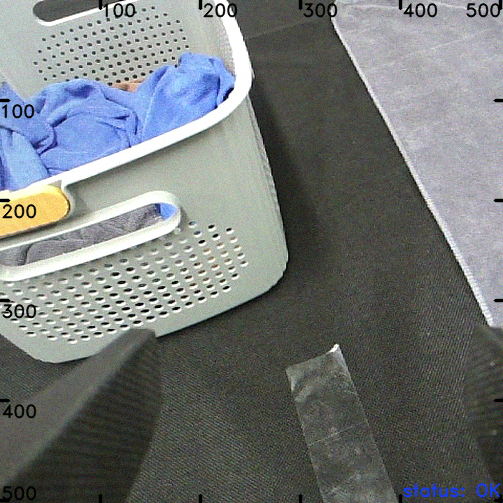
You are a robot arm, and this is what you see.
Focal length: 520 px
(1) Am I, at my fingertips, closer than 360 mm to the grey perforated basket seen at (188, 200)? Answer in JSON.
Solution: {"value": true}
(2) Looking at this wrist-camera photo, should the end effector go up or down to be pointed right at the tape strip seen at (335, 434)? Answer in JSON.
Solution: {"value": "down"}
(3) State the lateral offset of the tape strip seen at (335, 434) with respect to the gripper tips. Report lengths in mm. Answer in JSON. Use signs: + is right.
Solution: {"right_mm": 19}
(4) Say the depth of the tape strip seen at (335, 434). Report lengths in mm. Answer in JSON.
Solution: {"value_mm": 359}
